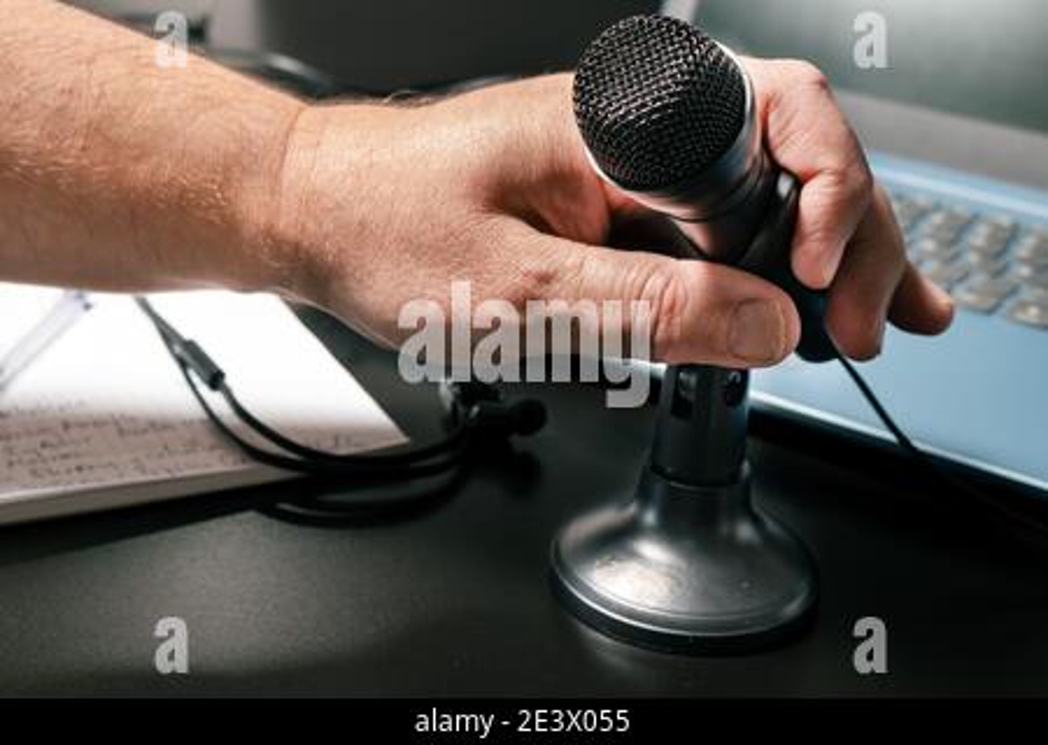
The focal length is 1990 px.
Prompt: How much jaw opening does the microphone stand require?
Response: 0.067 meters or so.

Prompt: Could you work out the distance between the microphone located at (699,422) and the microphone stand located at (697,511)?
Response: It's about 0.025 meters.

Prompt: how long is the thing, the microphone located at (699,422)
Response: I'd guess 0.170 meters.

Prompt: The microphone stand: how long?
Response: Best guess, 0.134 meters.

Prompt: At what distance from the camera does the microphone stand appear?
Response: 0.553 meters from the camera.

